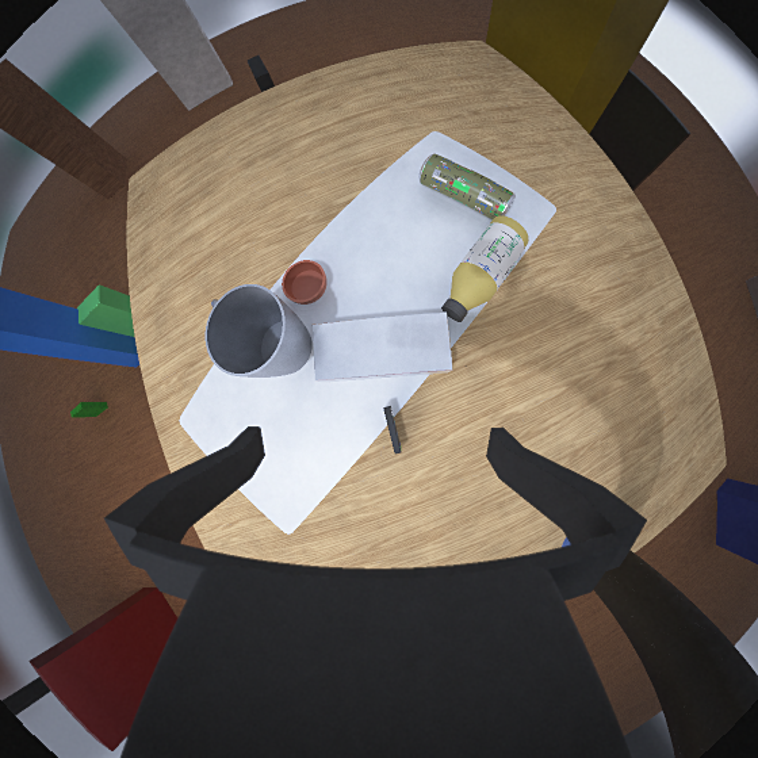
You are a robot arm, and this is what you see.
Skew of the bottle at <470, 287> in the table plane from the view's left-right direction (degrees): 53
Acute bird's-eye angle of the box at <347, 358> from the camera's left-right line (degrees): 4
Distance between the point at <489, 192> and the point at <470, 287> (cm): 15
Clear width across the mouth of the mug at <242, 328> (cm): 9
